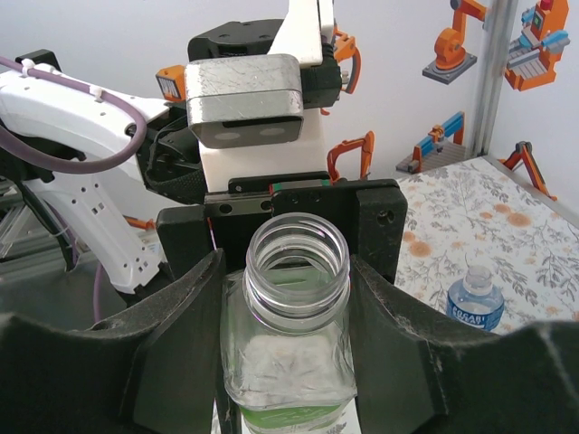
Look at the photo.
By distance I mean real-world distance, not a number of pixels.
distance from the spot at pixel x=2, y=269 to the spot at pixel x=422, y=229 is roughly 0.98 metres
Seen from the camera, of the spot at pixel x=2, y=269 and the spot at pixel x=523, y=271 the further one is the spot at pixel x=2, y=269.
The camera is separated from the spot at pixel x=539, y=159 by 0.75 metres.
